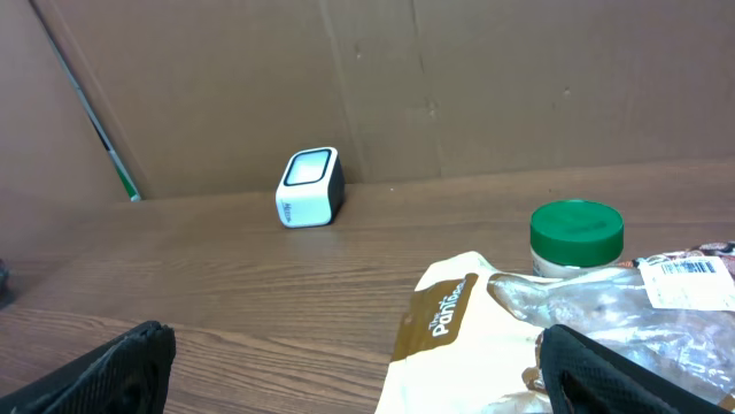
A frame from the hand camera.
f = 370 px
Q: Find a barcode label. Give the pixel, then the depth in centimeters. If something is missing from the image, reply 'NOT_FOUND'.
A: (685, 268), 22 cm
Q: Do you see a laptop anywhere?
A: no
